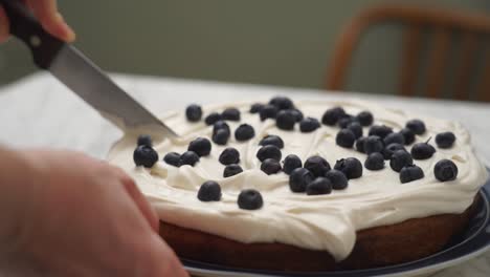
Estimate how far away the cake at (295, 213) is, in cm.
57.3
